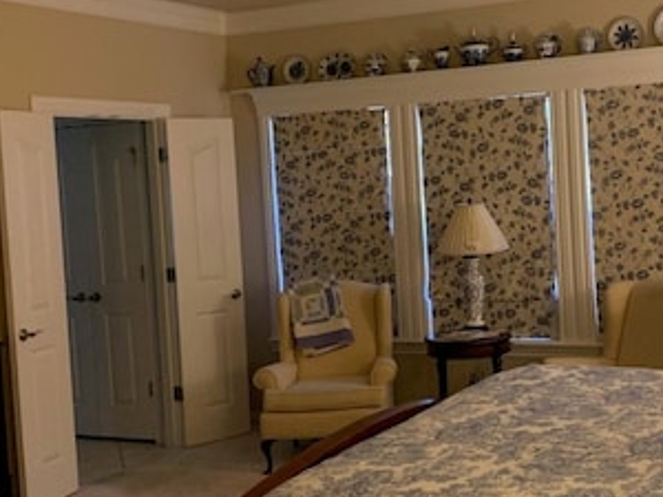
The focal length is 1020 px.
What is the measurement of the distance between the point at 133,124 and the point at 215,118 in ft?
1.69

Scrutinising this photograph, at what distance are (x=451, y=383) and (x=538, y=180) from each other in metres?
1.35

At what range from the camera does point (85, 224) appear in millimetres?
6703

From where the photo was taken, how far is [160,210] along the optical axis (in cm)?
619

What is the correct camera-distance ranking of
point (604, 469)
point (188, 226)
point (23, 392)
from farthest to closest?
point (188, 226) > point (23, 392) > point (604, 469)

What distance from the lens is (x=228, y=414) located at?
6.48 meters

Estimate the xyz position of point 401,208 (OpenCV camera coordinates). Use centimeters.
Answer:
(43, -24, 622)

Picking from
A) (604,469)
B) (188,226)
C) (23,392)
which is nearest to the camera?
(604,469)

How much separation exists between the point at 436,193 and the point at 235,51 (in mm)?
1719

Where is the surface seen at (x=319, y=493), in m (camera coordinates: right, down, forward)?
(-0.03, 0.63, 2.66)

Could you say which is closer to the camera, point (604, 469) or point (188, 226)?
point (604, 469)

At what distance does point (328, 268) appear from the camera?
21.4 feet

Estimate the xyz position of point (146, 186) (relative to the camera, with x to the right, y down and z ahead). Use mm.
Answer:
(-1088, -373, 6294)

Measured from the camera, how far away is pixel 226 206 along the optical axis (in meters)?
6.50

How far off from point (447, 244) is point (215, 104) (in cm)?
199

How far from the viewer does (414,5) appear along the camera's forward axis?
6112 millimetres

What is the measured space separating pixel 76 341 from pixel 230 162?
1.54 metres

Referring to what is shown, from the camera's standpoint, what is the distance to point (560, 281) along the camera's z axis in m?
5.72

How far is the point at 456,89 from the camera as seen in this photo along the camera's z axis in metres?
5.93

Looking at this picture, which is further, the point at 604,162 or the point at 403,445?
the point at 604,162

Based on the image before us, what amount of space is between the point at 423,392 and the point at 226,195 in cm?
173

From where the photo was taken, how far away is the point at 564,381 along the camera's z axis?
3780 mm
